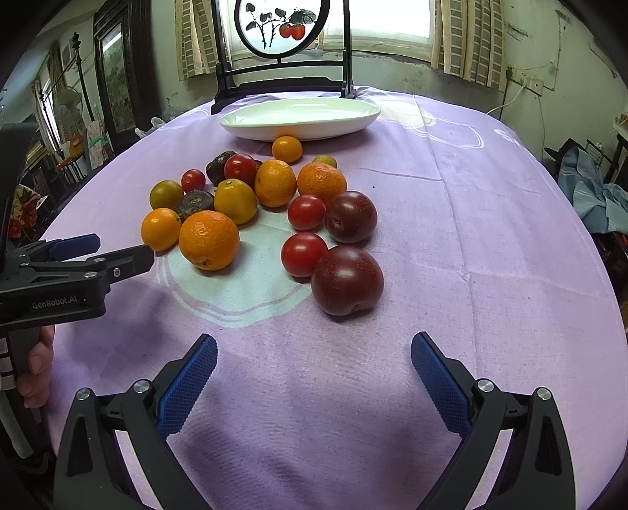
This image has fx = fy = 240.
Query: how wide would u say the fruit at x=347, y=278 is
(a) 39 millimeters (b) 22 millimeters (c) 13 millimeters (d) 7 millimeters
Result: (a) 39 millimeters
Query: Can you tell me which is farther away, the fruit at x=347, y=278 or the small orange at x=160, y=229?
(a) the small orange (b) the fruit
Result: (a) the small orange
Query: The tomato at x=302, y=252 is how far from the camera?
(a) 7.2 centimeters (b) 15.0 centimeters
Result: (b) 15.0 centimeters
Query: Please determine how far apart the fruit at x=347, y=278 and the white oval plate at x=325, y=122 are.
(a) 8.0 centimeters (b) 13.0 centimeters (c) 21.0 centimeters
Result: (c) 21.0 centimeters
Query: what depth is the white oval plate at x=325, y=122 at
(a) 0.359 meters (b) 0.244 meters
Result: (b) 0.244 meters
